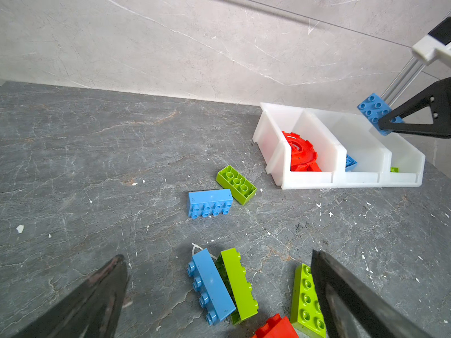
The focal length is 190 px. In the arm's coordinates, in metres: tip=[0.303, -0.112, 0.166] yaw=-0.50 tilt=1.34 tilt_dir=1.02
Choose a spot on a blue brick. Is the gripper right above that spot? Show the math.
Blue brick: pixel (215, 299)
Going straight down, the gripper lands at: (190, 335)
Gap right in the picture ~ 0.020 m
Gap up in the picture ~ 0.021 m
Picture right, in the arm's axes = (cos(yaw), sin(yaw)) = (cos(-0.50), sin(-0.50)) = (0.878, -0.479)
Picture up, in the arm's axes = (-sin(yaw), cos(yaw)) = (0.479, 0.878)
Move = gap right * picture right + gap up * picture up = 0.020 * (0.878, -0.479) + 0.021 * (0.479, 0.878) = (0.028, 0.009) m
New position = tip + move = (0.303, -0.112) + (0.028, 0.009) = (0.331, -0.103) m
Distance to move = sqrt(0.028**2 + 0.009**2) = 0.029 m
Lined up (within 0.02 m)? 0.029 >= 0.02, so no
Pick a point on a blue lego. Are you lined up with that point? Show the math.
Blue lego: pixel (373, 107)
Going straight down, the gripper lands at: (190, 335)
Gap right in the picture ~ 0.262 m
Gap up in the picture ~ 0.256 m
Picture right, in the arm's axes = (cos(yaw), sin(yaw)) = (cos(-0.50), sin(-0.50)) = (0.878, -0.479)
Picture up, in the arm's axes = (-sin(yaw), cos(yaw)) = (0.479, 0.878)
Move = gap right * picture right + gap up * picture up = 0.262 * (0.878, -0.479) + 0.256 * (0.479, 0.878) = (0.353, 0.099) m
New position = tip + move = (0.303, -0.112) + (0.353, 0.099) = (0.656, -0.013) m
Distance to move = sqrt(0.353**2 + 0.099**2) = 0.367 m
Lined up (within 0.02 m)? 0.367 >= 0.02, so no
